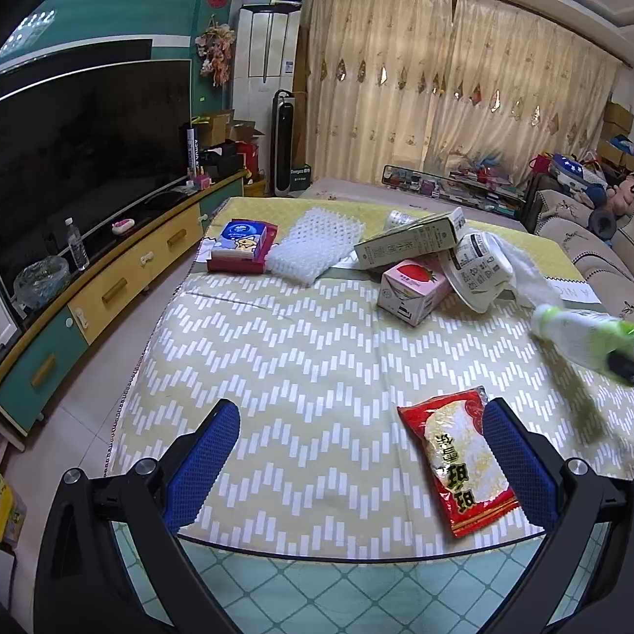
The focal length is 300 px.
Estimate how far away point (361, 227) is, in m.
0.405
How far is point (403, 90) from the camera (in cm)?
214.9
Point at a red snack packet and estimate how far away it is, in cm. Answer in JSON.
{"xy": [458, 464], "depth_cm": 18.5}
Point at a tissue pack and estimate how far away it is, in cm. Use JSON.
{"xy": [241, 244], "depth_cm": 32.6}
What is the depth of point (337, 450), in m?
0.199
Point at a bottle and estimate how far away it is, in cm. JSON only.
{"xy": [589, 334], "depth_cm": 22.3}
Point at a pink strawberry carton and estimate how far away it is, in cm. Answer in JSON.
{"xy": [411, 290], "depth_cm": 28.4}
